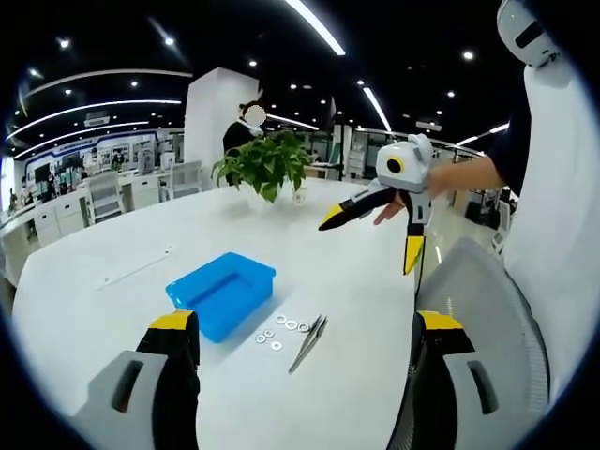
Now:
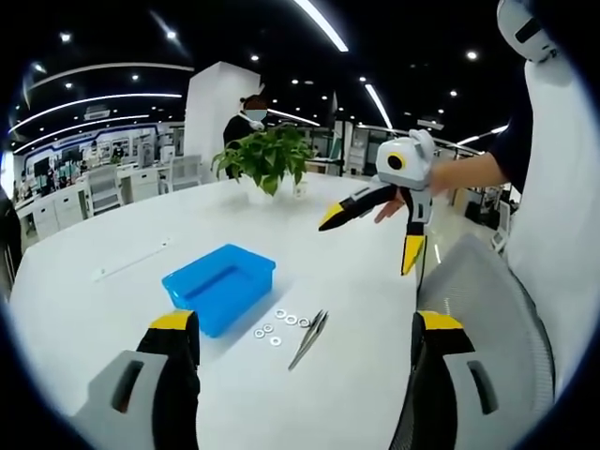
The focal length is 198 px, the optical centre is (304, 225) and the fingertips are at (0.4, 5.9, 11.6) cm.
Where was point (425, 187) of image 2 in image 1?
[423, 189]
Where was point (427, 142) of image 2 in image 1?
[425, 146]
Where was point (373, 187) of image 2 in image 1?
[373, 190]
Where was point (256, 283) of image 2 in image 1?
[257, 290]
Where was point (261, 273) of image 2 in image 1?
[261, 280]
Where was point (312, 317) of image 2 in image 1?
[312, 322]
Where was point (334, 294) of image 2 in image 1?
[333, 300]
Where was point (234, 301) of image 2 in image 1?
[236, 308]
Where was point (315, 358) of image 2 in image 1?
[315, 362]
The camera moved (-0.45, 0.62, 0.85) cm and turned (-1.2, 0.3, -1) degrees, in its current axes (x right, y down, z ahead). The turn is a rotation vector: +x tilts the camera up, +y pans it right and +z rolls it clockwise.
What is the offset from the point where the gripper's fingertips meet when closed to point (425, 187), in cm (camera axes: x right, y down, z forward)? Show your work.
Match in image 1: (423, 189)
Lens distortion: too large to triangulate
Estimated depth ≈ 23.9 cm
Right of the camera ≈ 17.1 cm
Down from the camera ≈ -5.5 cm
Offset = (right, down, depth) − fingertips = (17.1, -5.5, 23.9) − (0.4, 5.9, 11.6) = (16.7, -11.4, 12.3) cm
If I closed now, would that point be between the fingertips? no
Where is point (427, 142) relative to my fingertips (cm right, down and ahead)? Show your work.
Match in image 1: (425, 146)
Lens distortion: too large to triangulate
Estimated depth ≈ 21.1 cm
Right of the camera ≈ 16.4 cm
Down from the camera ≈ -11.1 cm
Offset = (right, down, depth) − fingertips = (16.4, -11.1, 21.1) − (0.4, 5.9, 11.6) = (16.0, -17.0, 9.5) cm
If I closed now, would that point be between the fingertips? no
